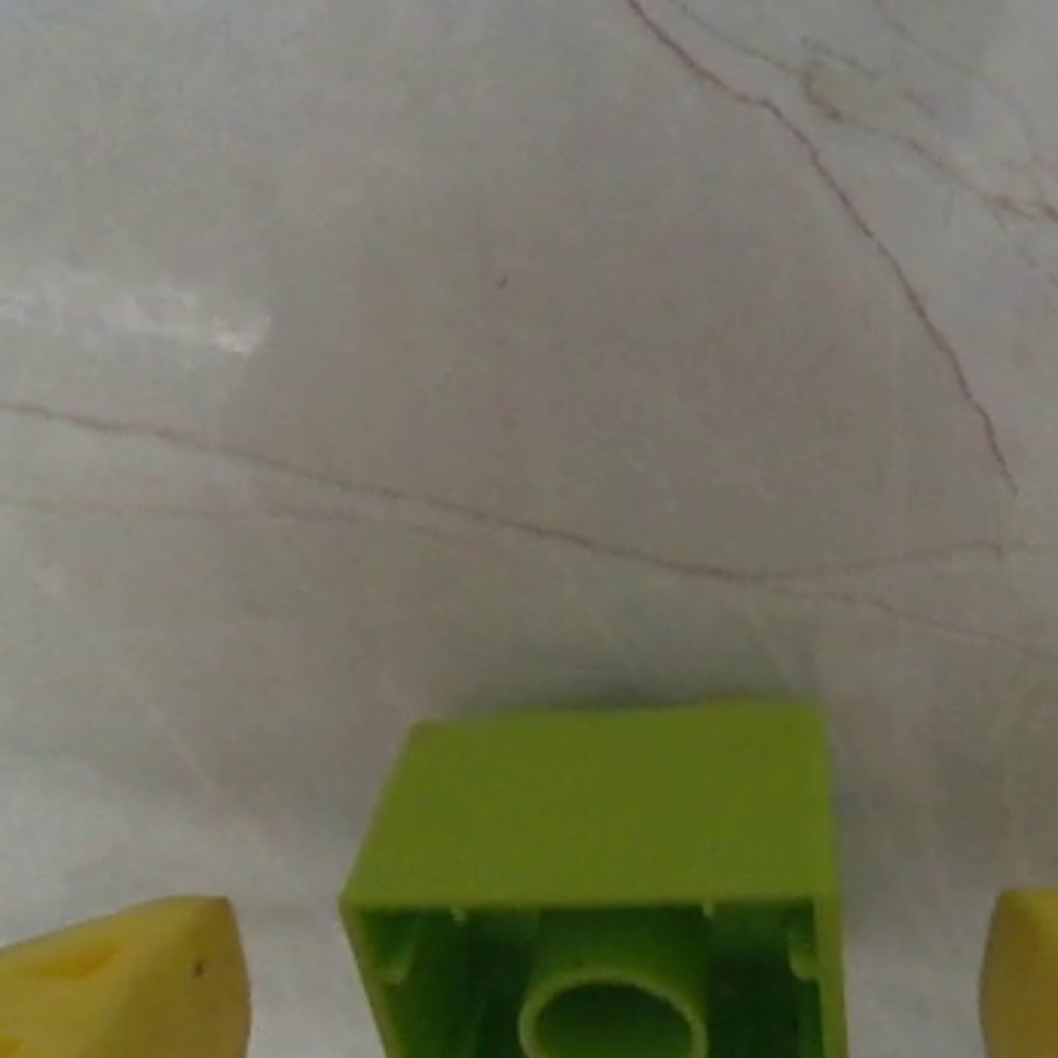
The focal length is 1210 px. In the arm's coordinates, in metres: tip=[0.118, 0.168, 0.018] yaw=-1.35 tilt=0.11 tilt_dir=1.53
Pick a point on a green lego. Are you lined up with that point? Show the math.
Green lego: pixel (606, 943)
Spot straight below the gripper: (610, 955)
Gap right in the picture ≈ 0.000 m
Gap up in the picture ≈ 0.009 m
Picture right, in the arm's axes = (cos(yaw), sin(yaw)) = (cos(-1.35), sin(-1.35)) = (0.219, -0.976)
Picture up, in the arm's axes = (-sin(yaw), cos(yaw)) = (0.976, 0.219)
Move = gap right × picture right + gap up × picture up = 0.000 × (0.219, -0.976) + 0.009 × (0.976, 0.219) = (0.009, 0.002) m
New position = tip + move = (0.118, 0.168) + (0.009, 0.002) = (0.127, 0.170) m
Length of the move = √(0.009² + 0.002²) = 0.009 m
Lined up (within 0.02 m)? 0.009 < 0.02, so yes
